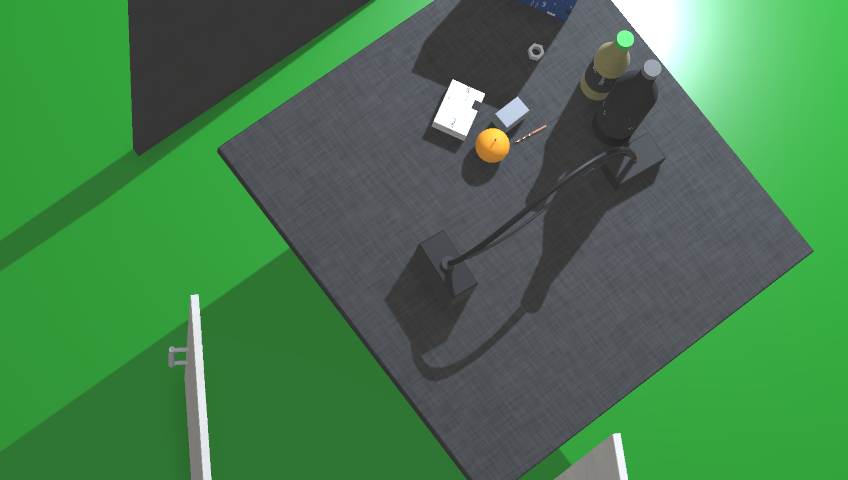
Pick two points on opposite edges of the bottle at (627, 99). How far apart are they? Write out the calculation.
Physical size ≈ 7.5 cm
Opposite edges: (611, 89), (647, 113)
Apparent size = √((647 - 611)² + (113 - 89)²) = 43 px
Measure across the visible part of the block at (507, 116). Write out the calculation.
Physical size ≈ 6.2 cm
Opposite edges: (496, 126), (523, 105)
Apparent size = √((523 - 496)² + (126 - 105)²) = 34 px
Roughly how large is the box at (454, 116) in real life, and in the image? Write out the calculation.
Physical size ≈ 9.4 cm
Opposite edges: (447, 133), (468, 87)
Apparent size = √((468 - 447)² + (133 - 87)²) = 51 px
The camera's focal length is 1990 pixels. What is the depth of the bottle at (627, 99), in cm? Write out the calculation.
Depth = focal length × physical size / apparent size = 1990 × 7.5 / 43 = 347.1 cm
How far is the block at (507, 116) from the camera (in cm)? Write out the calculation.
Depth = focal length × physical size / apparent size = 1990 × 6.2 / 34 = 362.9 cm
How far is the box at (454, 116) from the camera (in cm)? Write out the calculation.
Depth = focal length × physical size / apparent size = 1990 × 9.4 / 51 = 366.8 cm
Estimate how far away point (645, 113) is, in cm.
341.4
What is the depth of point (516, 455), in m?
3.397
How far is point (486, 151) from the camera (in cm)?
348.5
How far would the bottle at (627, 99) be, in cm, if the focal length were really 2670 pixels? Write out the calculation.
Depth = focal length × physical size / apparent size = 2670 × 7.5 / 43 = 465.7 cm
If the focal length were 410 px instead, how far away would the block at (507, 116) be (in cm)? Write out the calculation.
Depth = focal length × physical size / apparent size = 410 × 6.2 / 34 = 74.8 cm
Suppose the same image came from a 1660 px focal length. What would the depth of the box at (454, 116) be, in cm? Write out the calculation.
Depth = focal length × physical size / apparent size = 1660 × 9.4 / 51 = 306.0 cm
